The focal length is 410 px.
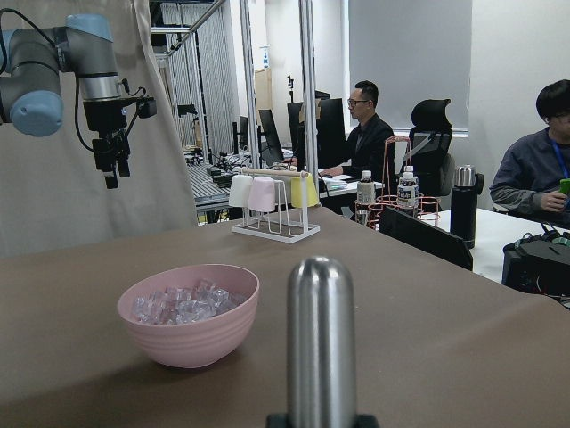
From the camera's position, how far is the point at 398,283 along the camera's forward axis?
2.586 feet

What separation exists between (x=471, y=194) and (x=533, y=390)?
788 mm

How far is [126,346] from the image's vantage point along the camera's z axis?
2.092ft

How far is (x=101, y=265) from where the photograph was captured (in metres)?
1.010

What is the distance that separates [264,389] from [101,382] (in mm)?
226

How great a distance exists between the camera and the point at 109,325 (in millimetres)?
705

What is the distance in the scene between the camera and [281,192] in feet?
3.718

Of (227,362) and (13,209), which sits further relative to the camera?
(13,209)

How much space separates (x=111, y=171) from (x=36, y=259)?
1.469ft

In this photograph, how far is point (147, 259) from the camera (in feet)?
3.357

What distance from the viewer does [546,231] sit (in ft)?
3.418

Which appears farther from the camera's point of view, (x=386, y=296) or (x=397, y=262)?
(x=397, y=262)

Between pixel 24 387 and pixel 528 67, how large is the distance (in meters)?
3.034

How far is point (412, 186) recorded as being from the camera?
4.280 ft

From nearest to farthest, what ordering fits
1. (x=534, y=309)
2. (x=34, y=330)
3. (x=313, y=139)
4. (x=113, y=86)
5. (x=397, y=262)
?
1. (x=534, y=309)
2. (x=34, y=330)
3. (x=113, y=86)
4. (x=397, y=262)
5. (x=313, y=139)

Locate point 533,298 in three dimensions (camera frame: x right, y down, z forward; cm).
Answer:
(42.1, 14.6, 69.6)

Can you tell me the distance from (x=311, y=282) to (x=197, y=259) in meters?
0.909

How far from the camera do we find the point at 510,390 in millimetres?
485

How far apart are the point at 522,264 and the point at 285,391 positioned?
60.5 cm

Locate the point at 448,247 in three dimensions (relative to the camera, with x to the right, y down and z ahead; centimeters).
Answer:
(36.3, 7.8, 91.3)

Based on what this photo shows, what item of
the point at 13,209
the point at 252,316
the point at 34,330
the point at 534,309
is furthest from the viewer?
the point at 13,209

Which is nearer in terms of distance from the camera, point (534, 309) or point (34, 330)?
point (534, 309)

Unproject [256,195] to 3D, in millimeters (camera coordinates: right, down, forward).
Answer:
(-79, -45, 1112)
